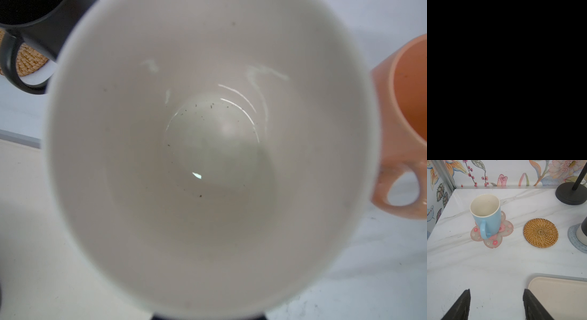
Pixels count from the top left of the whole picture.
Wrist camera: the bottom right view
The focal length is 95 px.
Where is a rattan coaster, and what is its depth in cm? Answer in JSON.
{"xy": [541, 233], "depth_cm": 31.0}
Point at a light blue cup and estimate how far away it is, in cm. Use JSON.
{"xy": [487, 218], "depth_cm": 23.5}
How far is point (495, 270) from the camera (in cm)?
27.5
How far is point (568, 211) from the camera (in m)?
0.343
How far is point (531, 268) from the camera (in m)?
0.267
